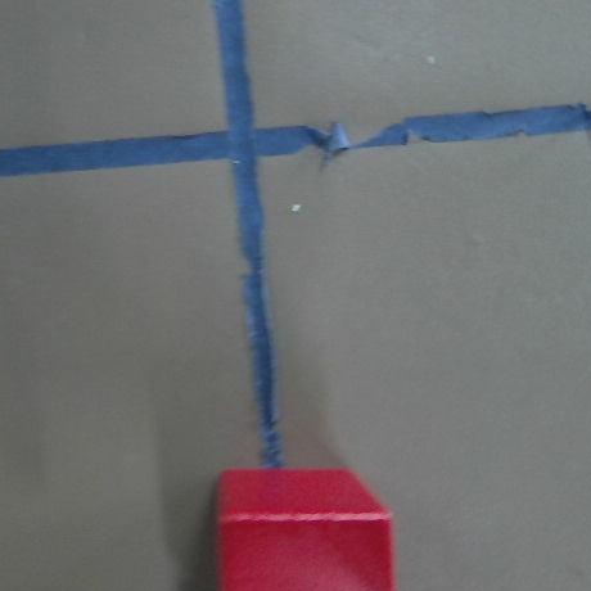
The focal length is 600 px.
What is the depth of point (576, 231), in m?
0.220
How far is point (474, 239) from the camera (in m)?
0.220
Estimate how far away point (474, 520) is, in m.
0.220
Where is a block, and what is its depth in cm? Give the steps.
Pixel: (306, 533)
Edge pixels: (219, 542), (392, 542)
Span in the image = 392 - 219 = 173 px
Physical span: about 4.9 cm
Depth = focal length * physical span / span in the image = 600 * 4.9 / 173 = 17.0 cm
